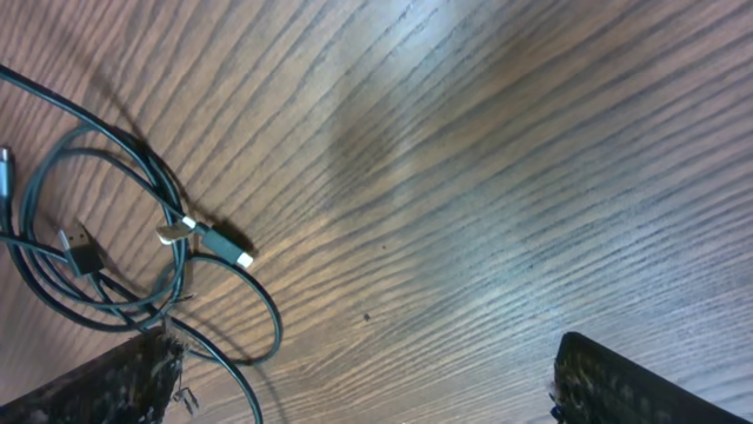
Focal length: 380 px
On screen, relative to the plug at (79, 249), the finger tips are lower.
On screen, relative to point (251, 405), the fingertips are higher.
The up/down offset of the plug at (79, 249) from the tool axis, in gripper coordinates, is 5 cm down.
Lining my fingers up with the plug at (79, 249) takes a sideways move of 18 cm left.
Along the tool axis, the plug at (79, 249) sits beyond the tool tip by 13 cm.
